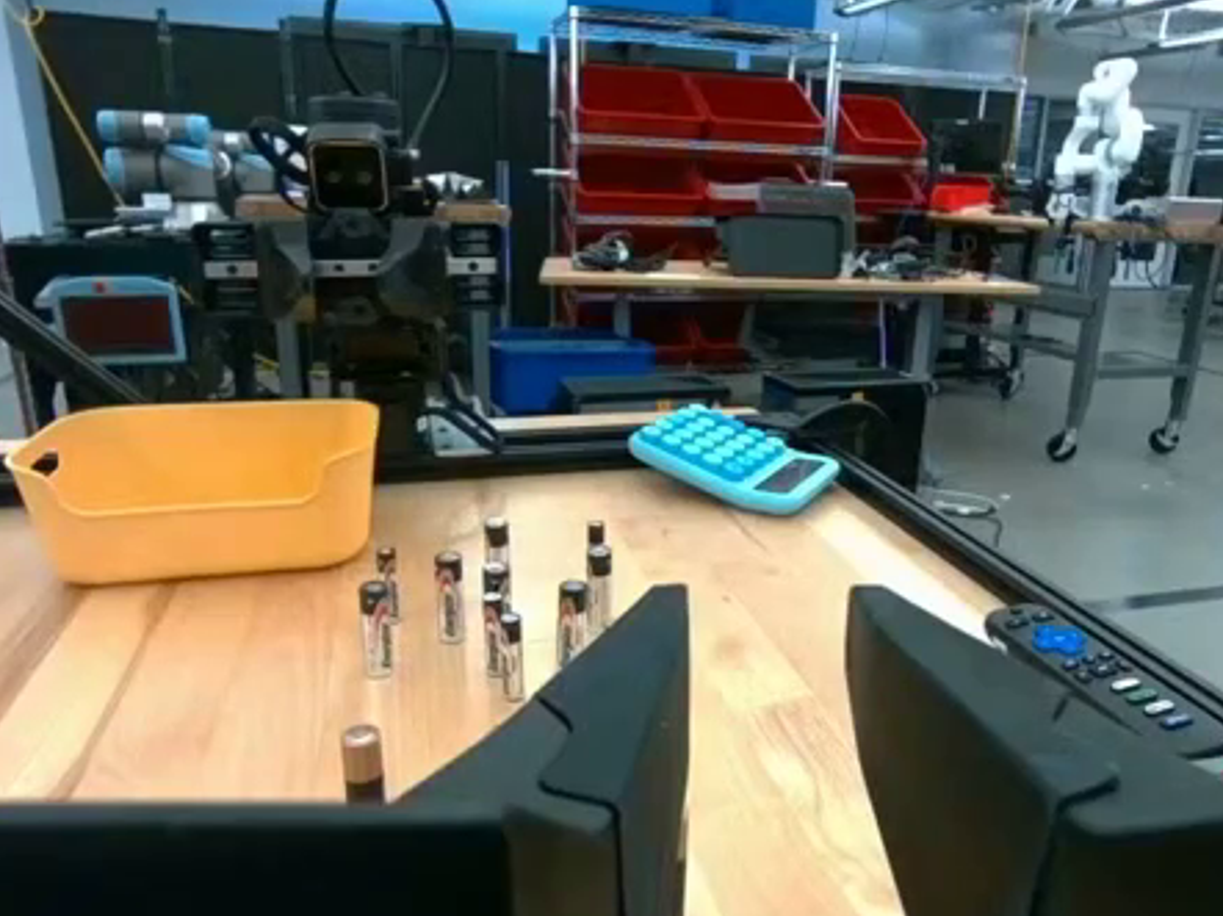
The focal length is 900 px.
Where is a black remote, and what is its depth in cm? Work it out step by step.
Position in the image: (1061, 651)
Endpoints: (998, 611), (1220, 752)
Span in pixels = √((1220 - 998)² + (752 - 611)²) = 263 px
True span ≈ 13.0 cm
Depth = focal length × true span / span in pixels = 900 × 13.0 / 263 = 44.5 cm
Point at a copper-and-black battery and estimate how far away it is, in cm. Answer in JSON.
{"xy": [507, 637], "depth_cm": 42.0}
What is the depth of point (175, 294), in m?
2.096
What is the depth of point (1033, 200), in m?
3.764
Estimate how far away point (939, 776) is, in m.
0.075
